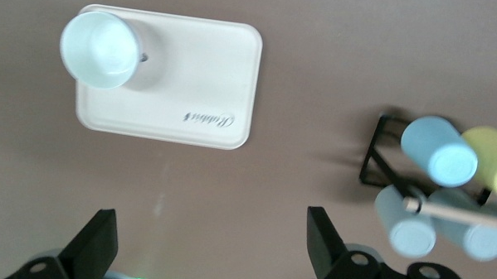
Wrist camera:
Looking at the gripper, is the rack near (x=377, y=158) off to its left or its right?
right
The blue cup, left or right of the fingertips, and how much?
right: 26.9 cm
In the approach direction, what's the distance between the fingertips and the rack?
~35.7 cm
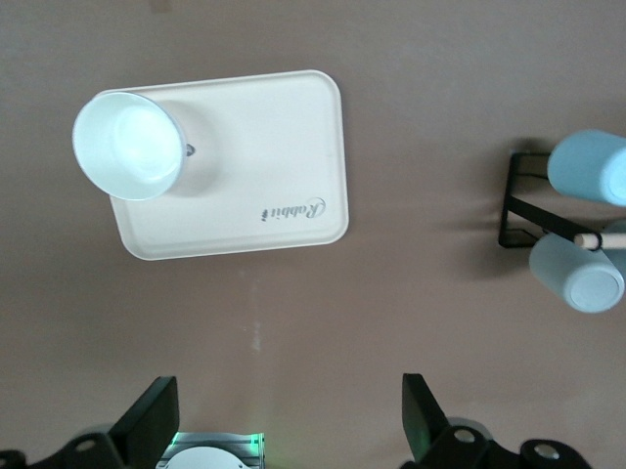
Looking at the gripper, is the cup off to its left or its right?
left
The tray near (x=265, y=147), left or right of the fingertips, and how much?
left: 5.5 cm
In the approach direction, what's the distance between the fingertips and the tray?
~33.4 cm
